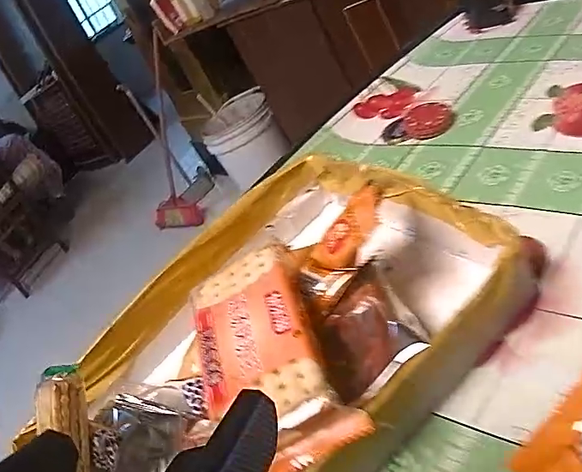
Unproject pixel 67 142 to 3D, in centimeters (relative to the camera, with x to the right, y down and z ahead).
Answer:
(-190.1, -76.6, 408.8)

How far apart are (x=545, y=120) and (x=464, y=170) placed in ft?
0.24

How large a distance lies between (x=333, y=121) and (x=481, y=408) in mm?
317

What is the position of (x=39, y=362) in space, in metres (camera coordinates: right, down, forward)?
(-1.216, 0.556, 2.236)

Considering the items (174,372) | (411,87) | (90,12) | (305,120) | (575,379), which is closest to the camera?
(575,379)

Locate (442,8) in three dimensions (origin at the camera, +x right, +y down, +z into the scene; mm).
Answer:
(380, -622, 1296)

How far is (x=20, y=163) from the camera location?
3.01 m

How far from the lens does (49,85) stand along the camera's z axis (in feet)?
12.37

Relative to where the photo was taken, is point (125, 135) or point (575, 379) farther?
point (125, 135)

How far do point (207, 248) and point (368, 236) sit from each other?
0.14 metres

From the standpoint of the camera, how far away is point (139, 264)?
2.35 metres

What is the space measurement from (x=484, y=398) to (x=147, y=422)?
166 millimetres

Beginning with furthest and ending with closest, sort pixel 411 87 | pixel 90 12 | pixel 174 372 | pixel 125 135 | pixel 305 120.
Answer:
1. pixel 90 12
2. pixel 125 135
3. pixel 305 120
4. pixel 411 87
5. pixel 174 372

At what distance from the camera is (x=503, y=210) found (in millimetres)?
291

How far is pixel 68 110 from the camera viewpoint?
147.49 inches

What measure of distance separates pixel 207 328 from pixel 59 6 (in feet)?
12.45

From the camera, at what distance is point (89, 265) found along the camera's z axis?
2.69 metres

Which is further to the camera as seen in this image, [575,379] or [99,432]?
[99,432]

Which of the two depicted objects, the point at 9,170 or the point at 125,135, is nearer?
the point at 9,170

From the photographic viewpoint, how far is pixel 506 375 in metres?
0.21

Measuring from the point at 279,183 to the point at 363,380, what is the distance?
0.567ft

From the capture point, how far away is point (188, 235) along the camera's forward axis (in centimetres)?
228.5

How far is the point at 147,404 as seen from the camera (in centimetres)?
26.5
